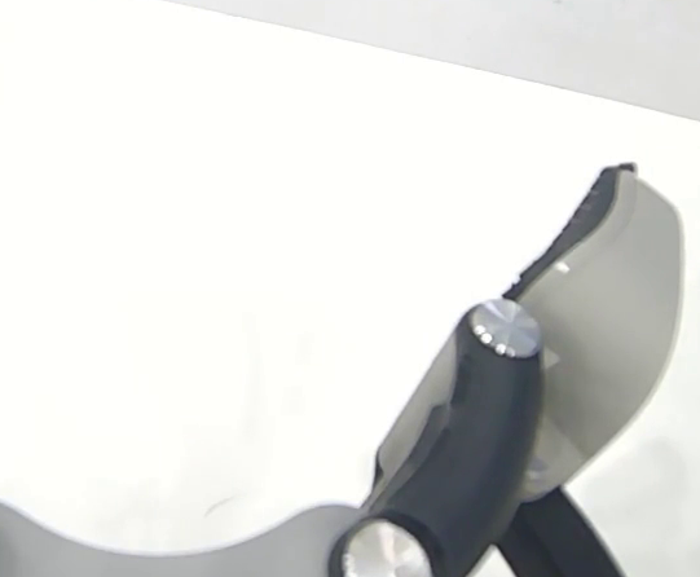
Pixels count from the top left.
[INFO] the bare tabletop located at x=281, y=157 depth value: 42.3 cm.
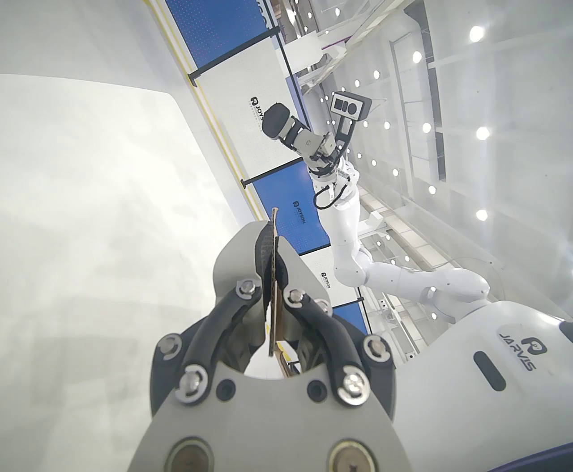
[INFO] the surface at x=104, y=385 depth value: 19.7 cm.
